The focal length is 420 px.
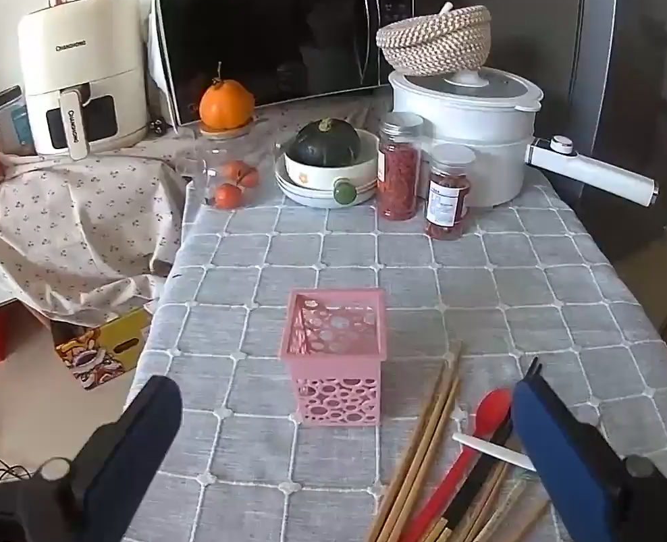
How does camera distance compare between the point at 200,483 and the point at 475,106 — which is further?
the point at 475,106

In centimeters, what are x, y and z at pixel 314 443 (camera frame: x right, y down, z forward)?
(-1.7, 14.7, 33.4)

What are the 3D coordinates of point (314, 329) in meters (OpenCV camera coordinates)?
(-0.016, 0.052, 0.364)

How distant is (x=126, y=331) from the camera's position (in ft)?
2.377

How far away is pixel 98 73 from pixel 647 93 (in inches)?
39.37

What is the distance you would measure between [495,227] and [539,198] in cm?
13.3

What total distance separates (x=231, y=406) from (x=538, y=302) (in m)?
0.355

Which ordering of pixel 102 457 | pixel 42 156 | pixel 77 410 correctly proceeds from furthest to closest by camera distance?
pixel 77 410 → pixel 42 156 → pixel 102 457

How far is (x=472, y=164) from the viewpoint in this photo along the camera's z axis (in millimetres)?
482

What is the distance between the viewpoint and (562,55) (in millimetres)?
573

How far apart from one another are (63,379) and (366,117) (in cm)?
84.8

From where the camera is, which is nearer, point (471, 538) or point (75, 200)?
point (471, 538)

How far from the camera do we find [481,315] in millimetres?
438

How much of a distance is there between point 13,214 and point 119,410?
416 mm

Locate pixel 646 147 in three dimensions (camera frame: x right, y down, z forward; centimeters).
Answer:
(68.0, -26.8, 68.7)

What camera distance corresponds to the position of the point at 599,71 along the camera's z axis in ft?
1.700

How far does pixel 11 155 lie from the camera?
1.909 ft

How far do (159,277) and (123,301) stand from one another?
86 mm

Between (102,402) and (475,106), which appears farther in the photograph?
(102,402)

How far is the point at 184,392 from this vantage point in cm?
37.7

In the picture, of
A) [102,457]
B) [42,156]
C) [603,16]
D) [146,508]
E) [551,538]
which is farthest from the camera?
[42,156]

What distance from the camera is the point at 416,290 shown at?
0.476 meters

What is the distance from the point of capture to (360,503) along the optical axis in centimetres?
28.8
